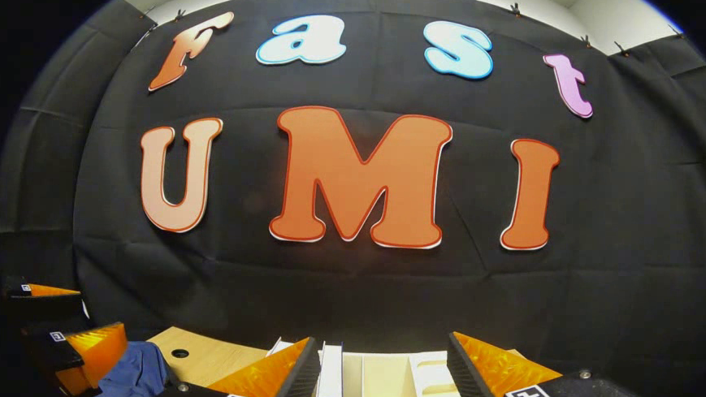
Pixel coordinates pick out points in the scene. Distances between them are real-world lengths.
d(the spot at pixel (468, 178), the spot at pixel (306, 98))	37 cm
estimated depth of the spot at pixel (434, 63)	52 cm
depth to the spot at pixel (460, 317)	51 cm
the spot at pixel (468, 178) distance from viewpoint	51 cm
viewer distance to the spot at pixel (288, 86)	51 cm
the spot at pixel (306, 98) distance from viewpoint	51 cm
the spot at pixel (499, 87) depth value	53 cm
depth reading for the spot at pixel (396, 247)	50 cm
